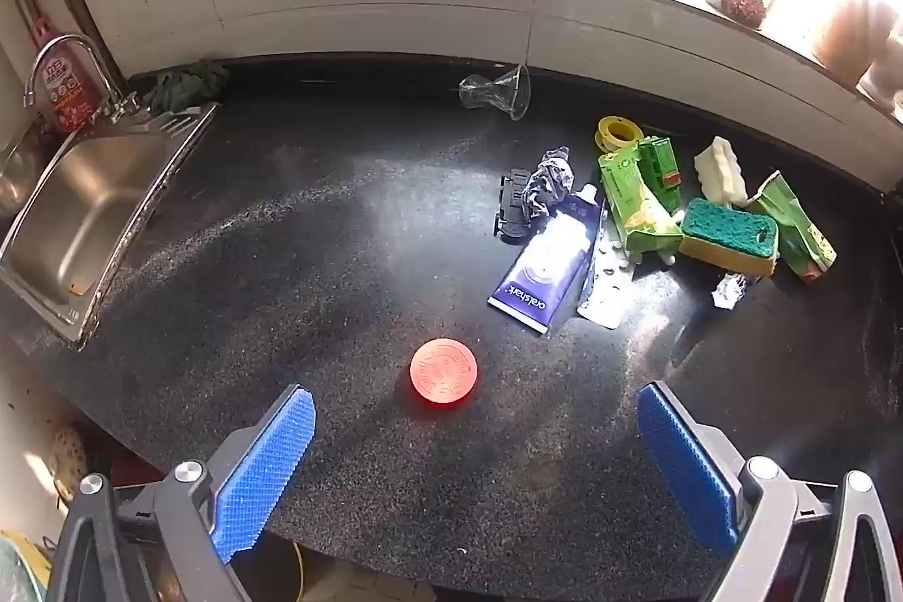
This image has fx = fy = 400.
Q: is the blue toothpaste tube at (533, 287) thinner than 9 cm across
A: Yes
